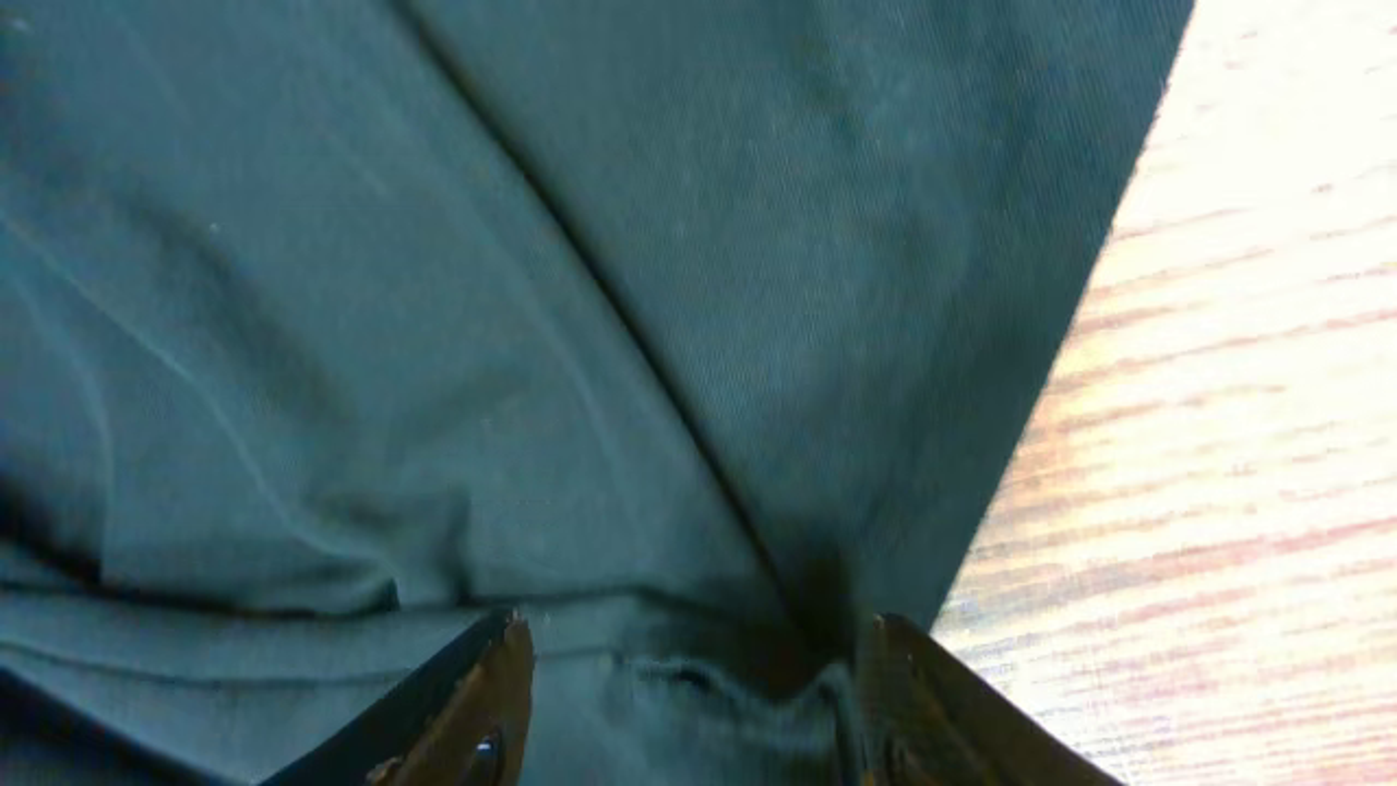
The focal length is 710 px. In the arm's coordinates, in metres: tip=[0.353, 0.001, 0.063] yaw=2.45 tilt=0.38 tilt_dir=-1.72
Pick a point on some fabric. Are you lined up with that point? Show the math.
Fabric: at (535, 304)
Spot straight below the gripper: (755, 508)
Offset right in the image ≈ -0.055 m
Offset up in the image ≈ 0.047 m
Image right, in the arm's axes = (cos(yaw), sin(yaw)) = (cos(2.45), sin(2.45)) = (-0.770, 0.638)
Image up, in the arm's axes = (-sin(yaw), cos(yaw)) = (-0.638, -0.770)
Move = offset right × image right + offset up × image up = -0.055 × (-0.770, 0.638) + 0.047 × (-0.638, -0.770) = (0.012, -0.071) m
Target = tip + move = (0.353, 0.001) + (0.012, -0.071) = (0.365, -0.070) m
Length of the move = √(0.012² + (-0.071)²) = 0.072 m
Lined up (within 0.02 m)? 0.072 ≥ 0.02, so no
